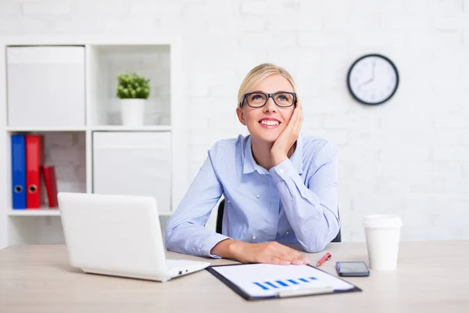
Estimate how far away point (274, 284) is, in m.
1.10
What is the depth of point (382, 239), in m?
1.25
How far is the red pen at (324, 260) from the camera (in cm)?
135.0
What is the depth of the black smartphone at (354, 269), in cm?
120.8
